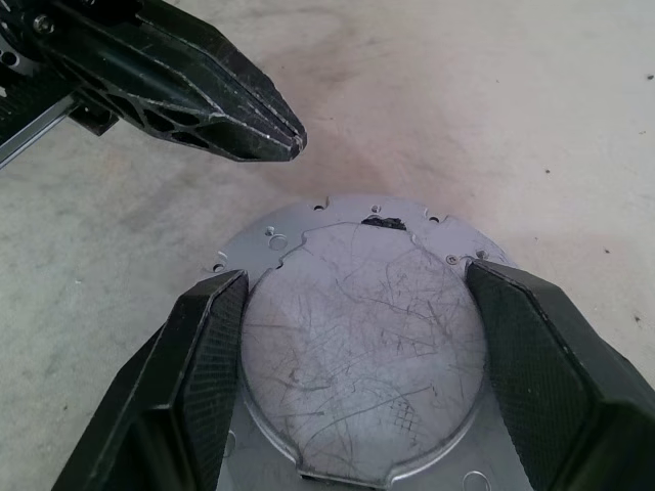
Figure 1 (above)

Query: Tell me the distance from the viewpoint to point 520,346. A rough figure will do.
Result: 8 centimetres.
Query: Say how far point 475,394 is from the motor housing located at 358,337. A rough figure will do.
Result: 3 centimetres.
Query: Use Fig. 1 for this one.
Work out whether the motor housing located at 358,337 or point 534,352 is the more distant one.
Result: The motor housing located at 358,337.
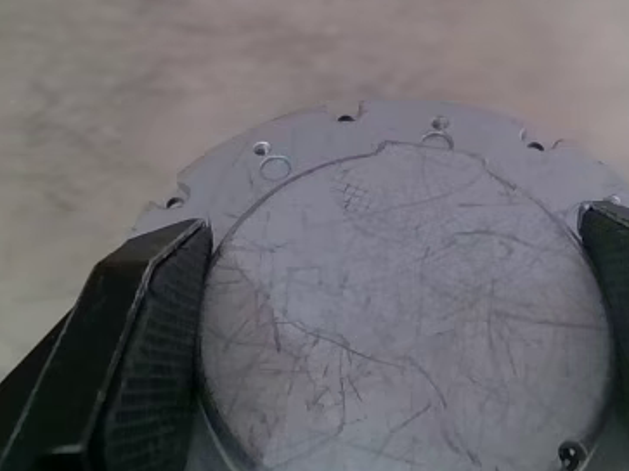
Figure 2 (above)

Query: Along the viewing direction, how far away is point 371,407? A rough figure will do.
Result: 8 centimetres.
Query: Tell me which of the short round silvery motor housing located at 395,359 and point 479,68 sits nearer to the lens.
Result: The short round silvery motor housing located at 395,359.
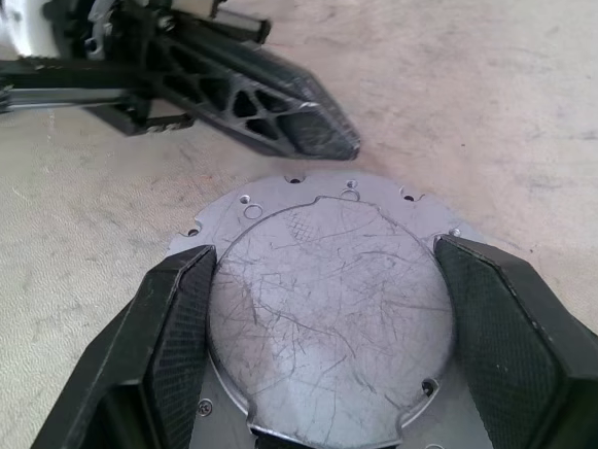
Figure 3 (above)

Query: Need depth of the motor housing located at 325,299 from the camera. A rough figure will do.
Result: 9 centimetres.
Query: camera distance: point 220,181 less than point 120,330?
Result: No.
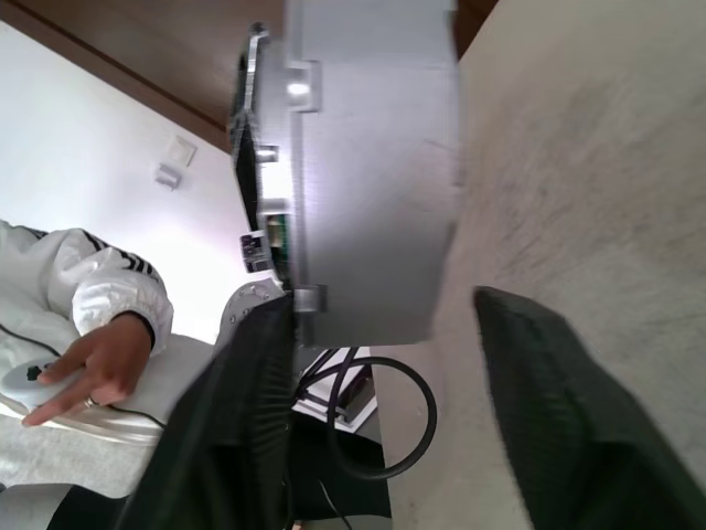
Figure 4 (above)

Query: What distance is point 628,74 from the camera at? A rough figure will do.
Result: 27 centimetres.
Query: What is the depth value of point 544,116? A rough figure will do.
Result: 33 centimetres.
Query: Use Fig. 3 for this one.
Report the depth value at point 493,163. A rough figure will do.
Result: 16 centimetres.
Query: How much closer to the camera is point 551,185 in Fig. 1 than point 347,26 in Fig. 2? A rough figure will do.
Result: 3 centimetres.
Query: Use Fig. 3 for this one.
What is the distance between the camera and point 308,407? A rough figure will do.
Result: 8 centimetres.
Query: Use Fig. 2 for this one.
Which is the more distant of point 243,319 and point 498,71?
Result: Point 498,71.
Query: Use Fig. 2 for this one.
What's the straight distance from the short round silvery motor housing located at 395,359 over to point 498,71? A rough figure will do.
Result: 12 centimetres.
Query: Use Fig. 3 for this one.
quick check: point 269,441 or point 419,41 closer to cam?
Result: Point 269,441.
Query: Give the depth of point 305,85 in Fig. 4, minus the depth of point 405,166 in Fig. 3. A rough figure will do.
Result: -8 centimetres.
